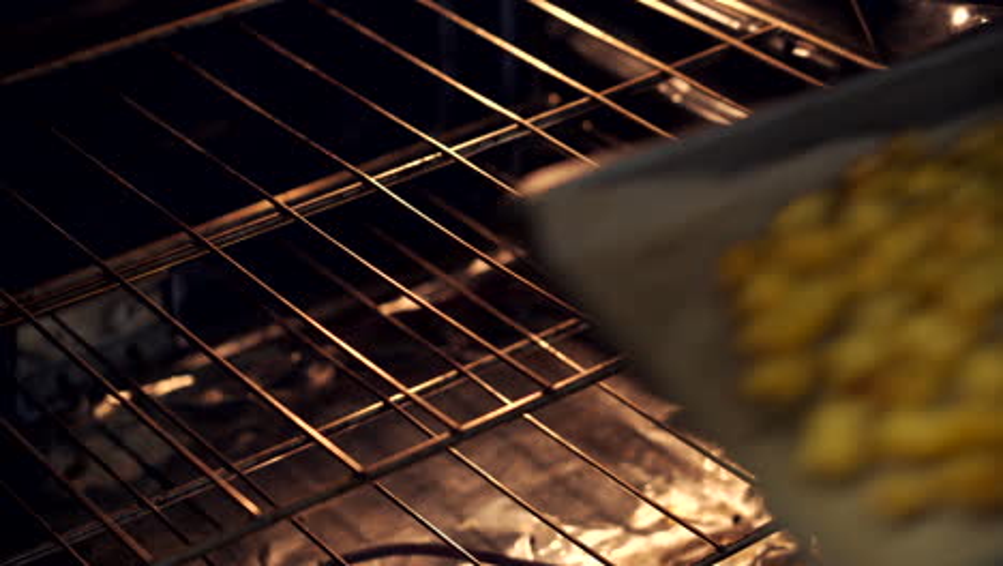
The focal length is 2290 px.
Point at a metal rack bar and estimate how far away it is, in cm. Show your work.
Location: (496, 391)
Endpoints: (298, 254), (719, 545)
Apparent span = √((719 - 298)² + (545 - 254)²) = 512 px
Real span ≈ 24.0 cm
Distance = focal length · real span / apparent span = 2290 · 24.0 / 512 = 107.3 cm
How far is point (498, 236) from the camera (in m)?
1.254
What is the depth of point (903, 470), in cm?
84.0
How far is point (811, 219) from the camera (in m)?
0.907
